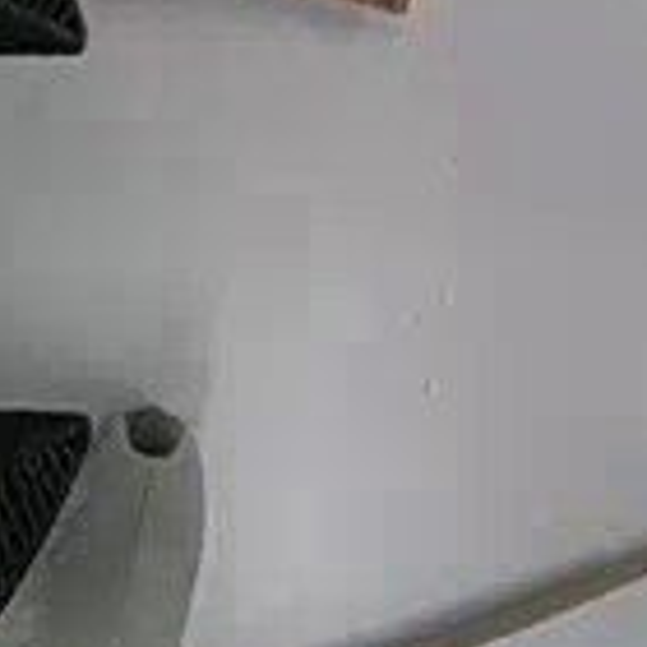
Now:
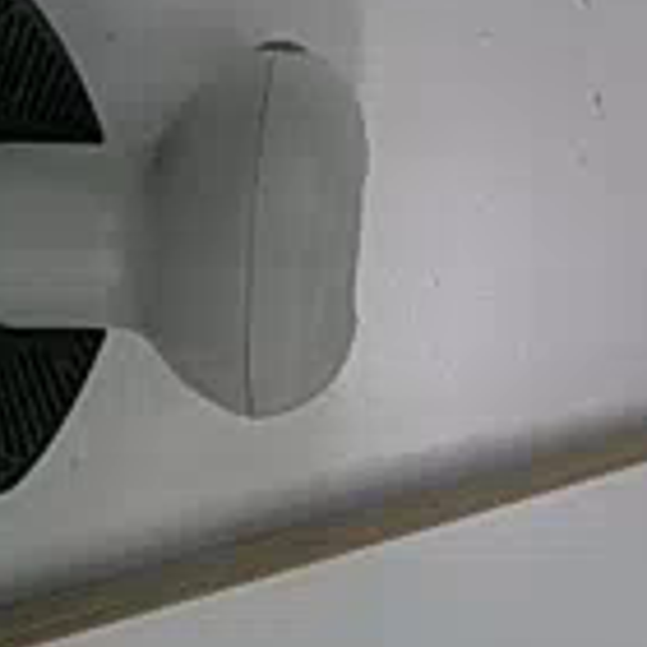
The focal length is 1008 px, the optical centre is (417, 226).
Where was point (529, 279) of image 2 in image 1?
[370, 518]
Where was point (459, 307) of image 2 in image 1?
[317, 545]
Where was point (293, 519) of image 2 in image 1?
out of view
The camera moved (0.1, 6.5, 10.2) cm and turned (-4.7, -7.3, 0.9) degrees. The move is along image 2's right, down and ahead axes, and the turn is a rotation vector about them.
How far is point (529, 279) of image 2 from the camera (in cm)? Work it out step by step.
Match in image 1: (370, 518)
Lens distortion: small
Without the rotation = (370, 518) rotated by (4.7, 7.3, -0.9) degrees = (502, 430)
Shift in y = 430 - 279 = 151 px
Pixels from centre = 430 - 226 = 204 px
Depth = (focal length * move down - pixels from centre * move ahead) / shift = (1008 * 6.5 - 204 * 10.2) / 151 = (6552 - 2080.8) / 151 = 4471.2 / 151 = 29.6 cm
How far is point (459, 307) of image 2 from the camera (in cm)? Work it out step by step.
Match in image 1: (317, 545)
Lens distortion: small
Without the rotation = (317, 545) rotated by (4.7, 7.3, -0.9) degrees = (451, 455)
Shift in y = 455 - 307 = 148 px
Pixels from centre = 455 - 226 = 229 px
Depth = (focal length * move down - pixels from centre * move ahead) / shift = (1008 * 6.5 - 229 * 10.2) / 148 = (6552 - 2335.8) / 148 = 4216.2 / 148 = 28.5 cm
